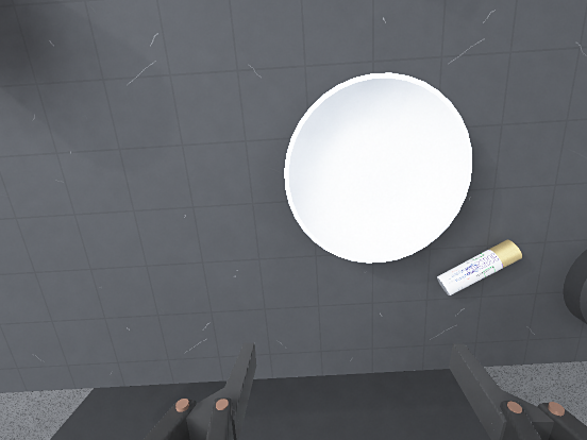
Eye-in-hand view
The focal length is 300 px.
Query: If I'm looking through this camera, how far away is the bowl at column 378, row 168? Roughly is fine.
Result: The camera is 23 centimetres from the bowl at column 378, row 168.
Query: I want the depth gap: how far behind the spot at pixel column 407, row 84 is the spot at pixel column 138, row 138? Roughly is fine.
Result: Close to 4 centimetres.
Query: Taking 100 centimetres as the threshold, is the spot at pixel column 361, row 385 beyond it from the camera? (Y/N)
Result: N
Query: What's the range from the camera to the spot at pixel column 501, row 385? Roughly is fine.
Result: Its depth is about 100 centimetres.
Query: I'm wondering how far the battery at column 480, row 267 is from the spot at pixel column 501, row 385. Roughly is fine.
Result: That's roughly 111 centimetres.
Query: I want to know how far the battery at column 480, row 267 is from the camera. Roughly is fine.
Result: Roughly 23 centimetres from the viewpoint.
Query: Find the depth of the spot at pixel column 91, row 60. Roughly is fine.
Result: 22 centimetres.
Query: Distance to the spot at pixel column 558, row 213 exceeds distance to the spot at pixel column 402, row 100 by how much? Roughly is fine.
Result: 3 centimetres.
